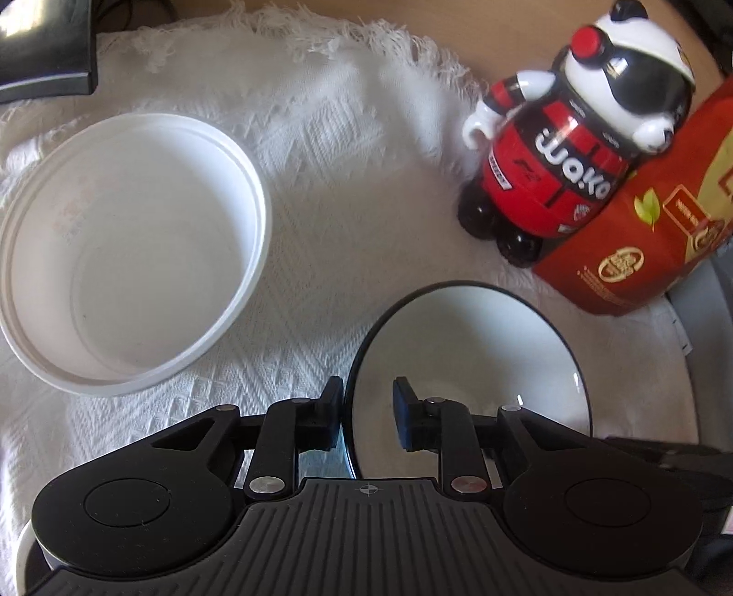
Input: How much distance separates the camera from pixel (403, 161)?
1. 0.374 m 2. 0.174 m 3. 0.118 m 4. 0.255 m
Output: 4
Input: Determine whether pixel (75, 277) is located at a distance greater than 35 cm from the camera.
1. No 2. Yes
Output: 1
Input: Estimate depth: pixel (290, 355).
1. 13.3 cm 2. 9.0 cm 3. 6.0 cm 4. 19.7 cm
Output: 4
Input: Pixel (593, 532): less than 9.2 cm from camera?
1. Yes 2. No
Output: 1
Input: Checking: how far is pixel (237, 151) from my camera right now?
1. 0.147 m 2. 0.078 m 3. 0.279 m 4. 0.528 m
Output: 1
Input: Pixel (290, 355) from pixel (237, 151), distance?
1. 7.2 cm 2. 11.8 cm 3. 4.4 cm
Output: 2
